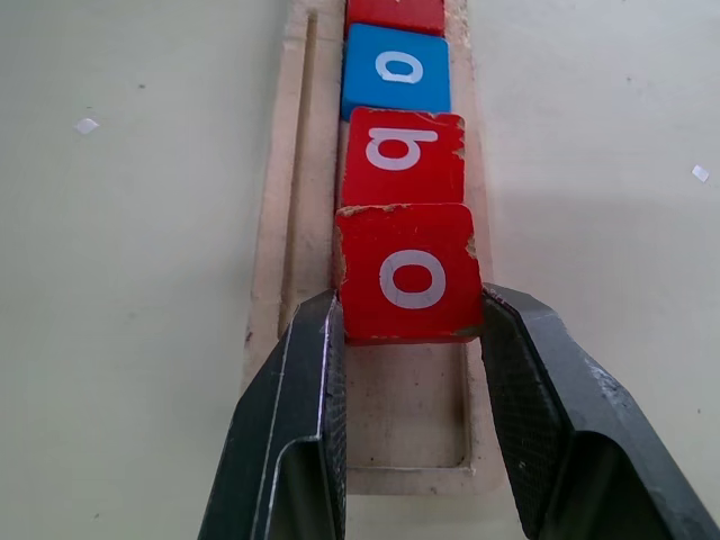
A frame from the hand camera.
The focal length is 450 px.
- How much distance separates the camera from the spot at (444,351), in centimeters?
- around 11 cm
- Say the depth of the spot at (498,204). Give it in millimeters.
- around 130 mm
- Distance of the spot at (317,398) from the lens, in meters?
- around 0.06 m
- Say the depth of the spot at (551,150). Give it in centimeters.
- around 14 cm
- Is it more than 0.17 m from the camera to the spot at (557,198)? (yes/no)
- no
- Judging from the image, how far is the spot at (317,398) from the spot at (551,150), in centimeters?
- around 12 cm
